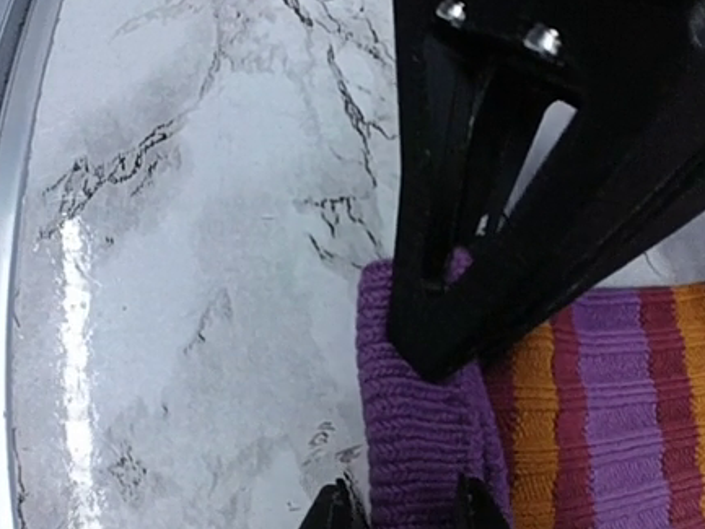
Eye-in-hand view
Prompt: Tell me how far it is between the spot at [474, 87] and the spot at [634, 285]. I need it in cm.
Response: roughly 7.5 centimetres

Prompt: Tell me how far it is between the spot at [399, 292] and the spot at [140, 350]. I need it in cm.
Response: roughly 5.3 centimetres

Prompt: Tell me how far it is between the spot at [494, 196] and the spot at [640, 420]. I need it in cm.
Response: roughly 6.2 centimetres

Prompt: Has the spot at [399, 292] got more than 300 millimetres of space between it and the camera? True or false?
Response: false

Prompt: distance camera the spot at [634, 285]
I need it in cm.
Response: 13.5 centimetres from the camera.

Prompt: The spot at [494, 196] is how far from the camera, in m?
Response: About 0.112 metres from the camera.

